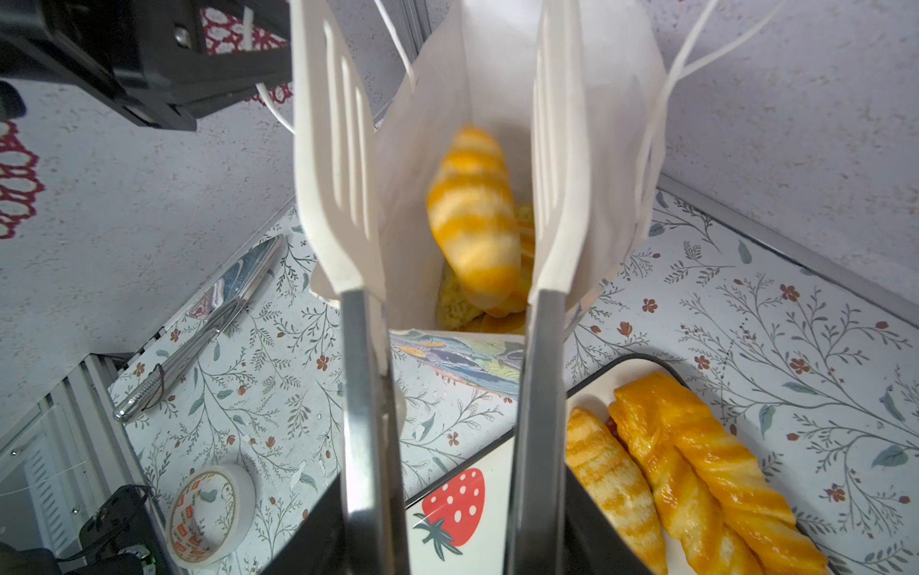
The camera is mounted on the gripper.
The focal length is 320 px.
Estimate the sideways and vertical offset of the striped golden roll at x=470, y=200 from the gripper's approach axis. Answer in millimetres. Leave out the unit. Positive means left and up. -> (-7, 46)
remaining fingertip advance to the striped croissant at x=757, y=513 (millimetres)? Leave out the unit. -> 99
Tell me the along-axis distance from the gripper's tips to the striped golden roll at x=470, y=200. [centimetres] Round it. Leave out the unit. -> 11
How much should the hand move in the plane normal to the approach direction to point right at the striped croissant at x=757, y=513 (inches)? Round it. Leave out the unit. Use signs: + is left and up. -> (-10, -8)
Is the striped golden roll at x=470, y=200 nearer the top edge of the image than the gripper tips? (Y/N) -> Y
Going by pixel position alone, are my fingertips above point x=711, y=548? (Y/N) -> Y
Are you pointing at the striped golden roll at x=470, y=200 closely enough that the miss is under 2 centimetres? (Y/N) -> N
